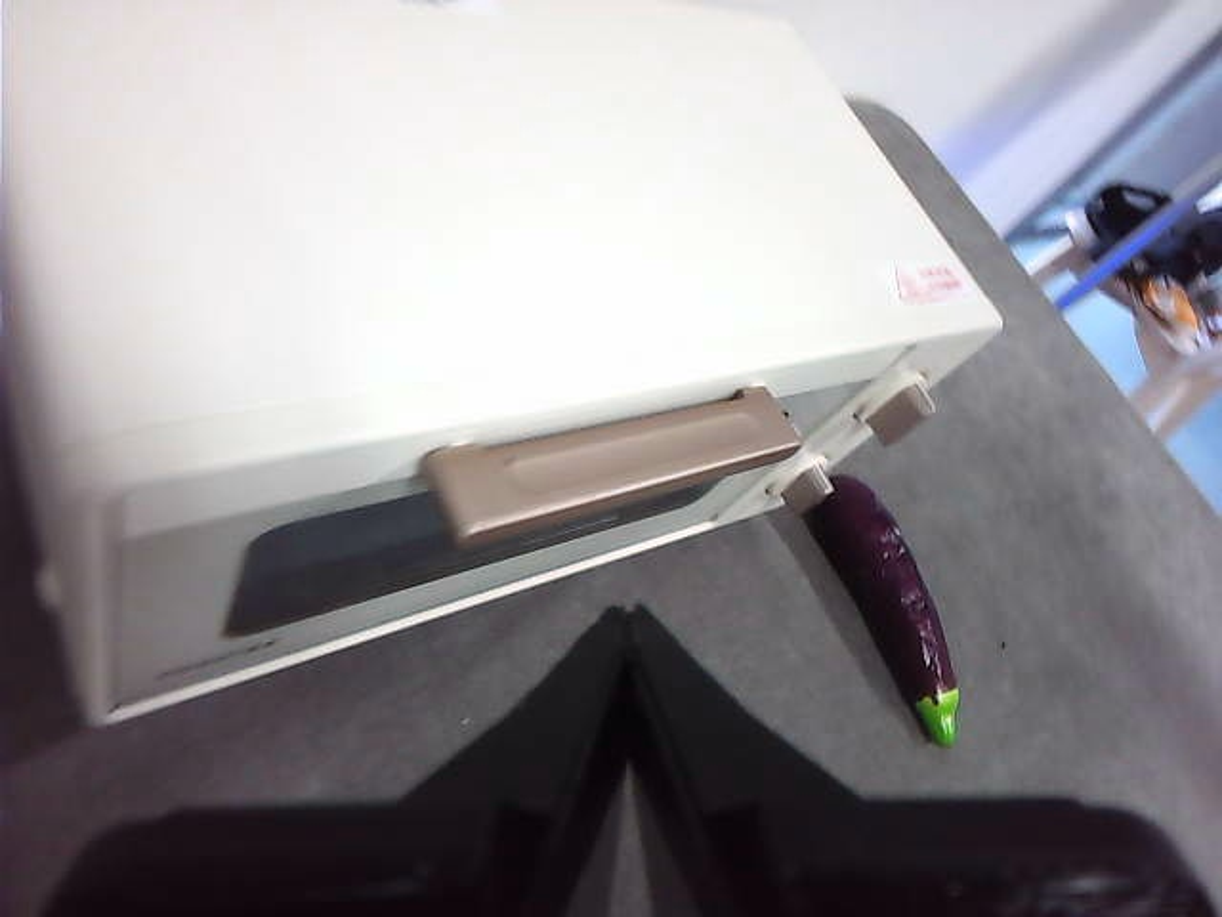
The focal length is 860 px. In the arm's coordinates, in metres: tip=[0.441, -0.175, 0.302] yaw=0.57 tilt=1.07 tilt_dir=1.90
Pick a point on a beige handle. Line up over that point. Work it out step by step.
Beige handle: pixel (608, 461)
Where the gripper would land: (472, 820)
Gap right in the image ≈ 0.031 m
Gap up in the image ≈ 0.106 m
Image right, in the arm's axes = (cos(yaw), sin(yaw)) = (cos(0.57), sin(0.57)) = (0.842, 0.540)
Image up, in the arm's axes = (-sin(yaw), cos(yaw)) = (-0.540, 0.842)
Move = gap right · image right + gap up · image up = 0.031 · (0.842, 0.540) + 0.106 · (-0.540, 0.842) = (-0.031, 0.106) m
New position = tip + move = (0.441, -0.175) + (-0.031, 0.106) = (0.410, -0.069) m
Distance to move = √((-0.031)² + 0.106²) = 0.110 m
Lined up before moving (within 0.02 m)? 0.110 ≥ 0.02, so no
